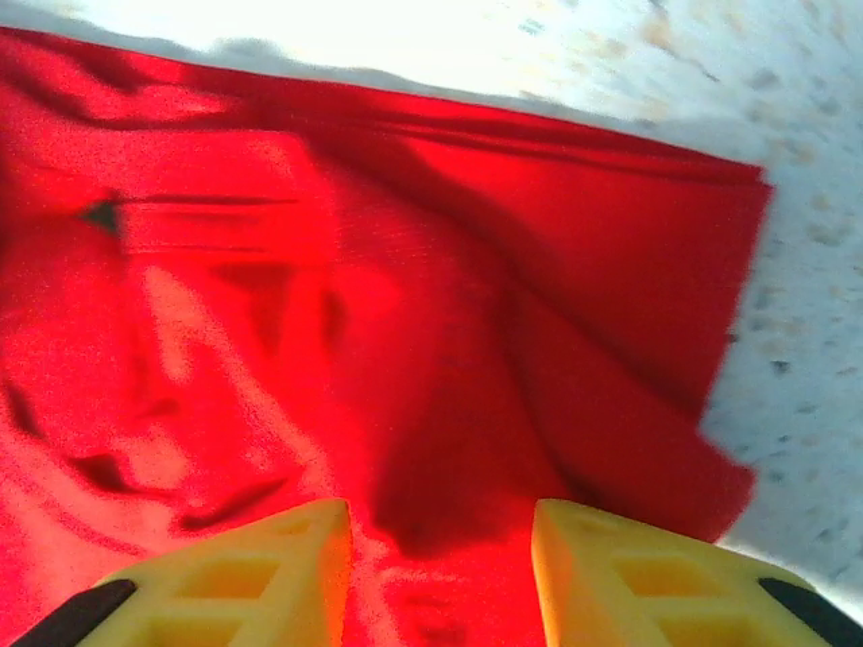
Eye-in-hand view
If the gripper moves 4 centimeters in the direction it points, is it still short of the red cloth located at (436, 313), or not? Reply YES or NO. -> NO
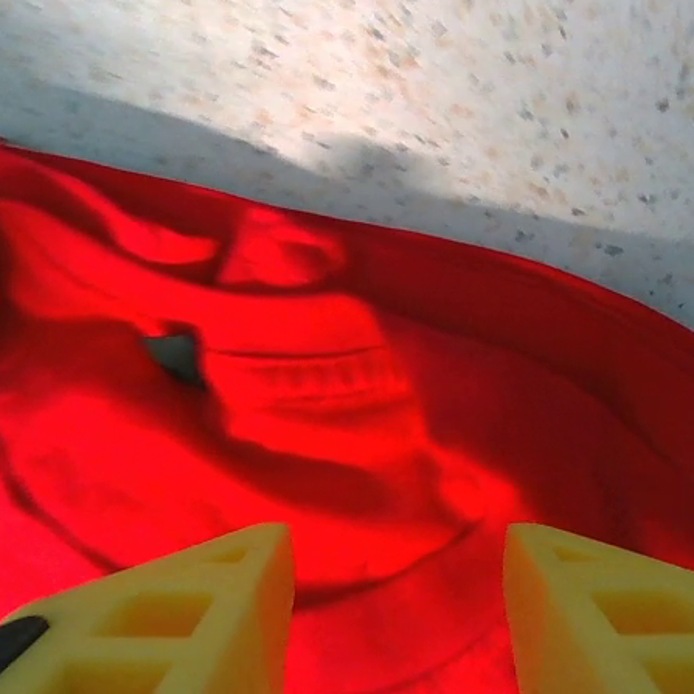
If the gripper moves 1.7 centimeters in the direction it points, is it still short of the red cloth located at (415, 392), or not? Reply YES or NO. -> YES
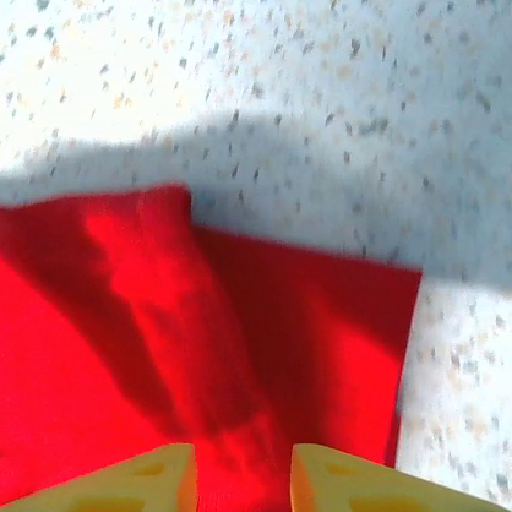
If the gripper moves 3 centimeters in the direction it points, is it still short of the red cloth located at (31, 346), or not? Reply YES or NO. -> YES
